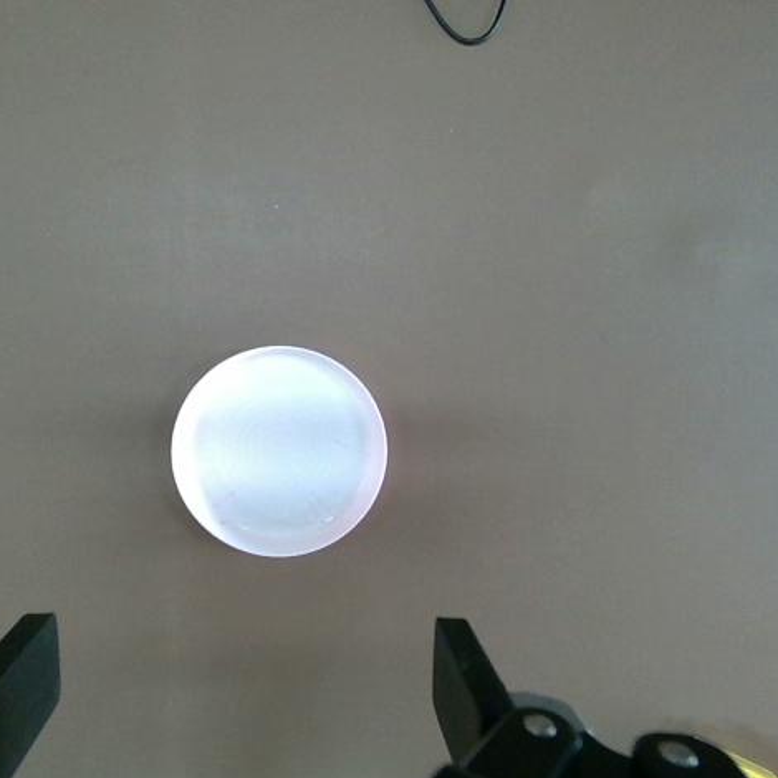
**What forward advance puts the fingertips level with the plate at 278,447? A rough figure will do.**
16 inches

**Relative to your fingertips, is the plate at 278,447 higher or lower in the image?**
higher

